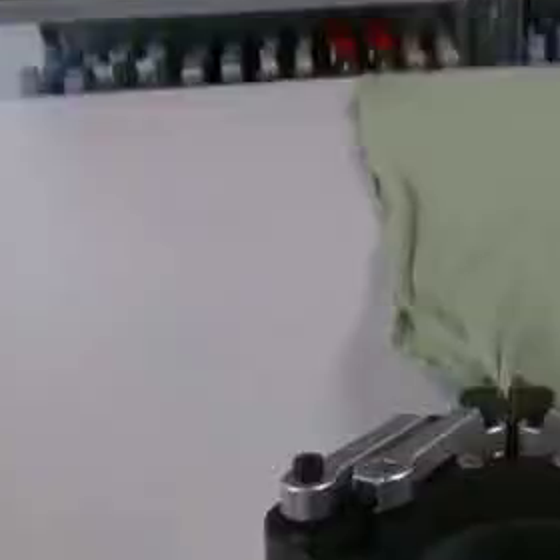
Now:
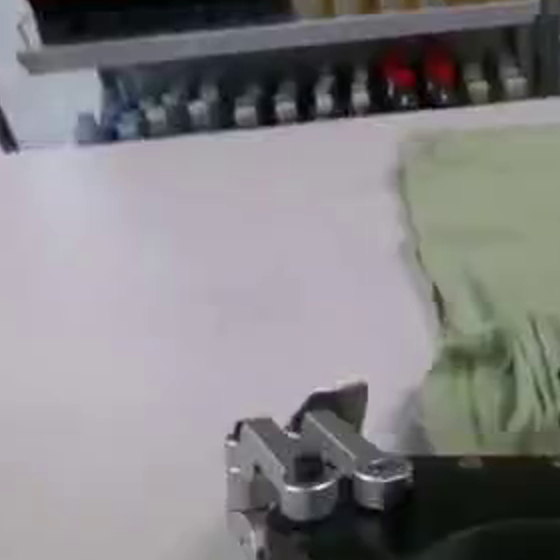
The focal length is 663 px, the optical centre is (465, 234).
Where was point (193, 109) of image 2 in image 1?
[140, 66]
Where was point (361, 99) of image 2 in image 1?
[304, 64]
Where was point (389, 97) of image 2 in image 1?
[332, 62]
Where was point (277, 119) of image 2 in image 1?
[222, 79]
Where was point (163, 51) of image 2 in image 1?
[111, 9]
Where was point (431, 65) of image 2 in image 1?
[372, 34]
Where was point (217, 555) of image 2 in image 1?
[217, 364]
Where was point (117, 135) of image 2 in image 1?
[62, 88]
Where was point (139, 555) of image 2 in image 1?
[163, 365]
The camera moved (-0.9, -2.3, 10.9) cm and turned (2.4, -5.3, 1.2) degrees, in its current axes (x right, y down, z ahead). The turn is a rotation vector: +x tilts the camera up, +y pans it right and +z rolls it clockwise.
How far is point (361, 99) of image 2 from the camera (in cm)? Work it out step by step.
Same point in image 1: (304, 64)
Lens distortion: small
With the camera's turn undone = (304, 64) rotated by (-2.4, 5.3, -1.2) degrees = (366, 99)
Parallax in x = 366 - 361 = 5 px, too small to triangulate
Depth ≈ 123.2 cm
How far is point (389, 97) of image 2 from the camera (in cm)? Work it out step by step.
Same point in image 1: (332, 62)
Lens distortion: small
With the camera's turn undone = (332, 62) rotated by (-2.4, 5.3, -1.2) degrees = (393, 96)
Parallax in x = 393 - 389 = 4 px, too small to triangulate
Depth ≈ 124.8 cm
